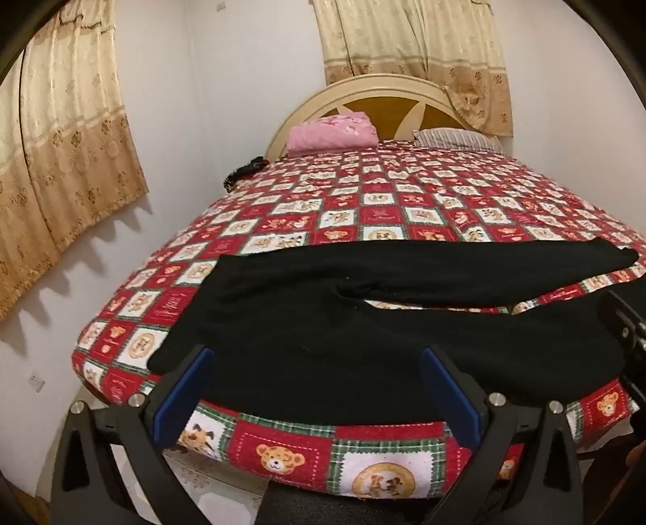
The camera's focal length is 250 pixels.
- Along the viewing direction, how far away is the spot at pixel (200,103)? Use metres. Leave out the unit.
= 1.581
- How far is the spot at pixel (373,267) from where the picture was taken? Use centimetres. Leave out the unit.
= 34.7
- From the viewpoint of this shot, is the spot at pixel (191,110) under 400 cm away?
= yes
